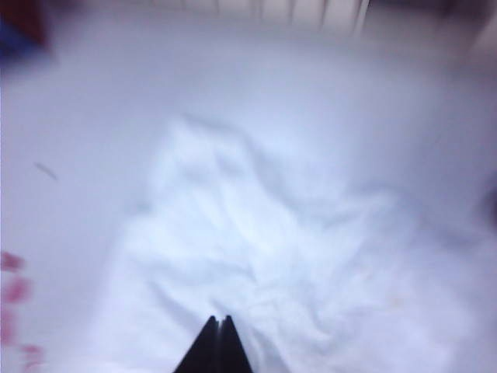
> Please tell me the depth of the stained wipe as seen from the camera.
Approx. 19.5 centimetres.
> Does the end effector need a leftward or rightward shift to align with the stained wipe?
Right.
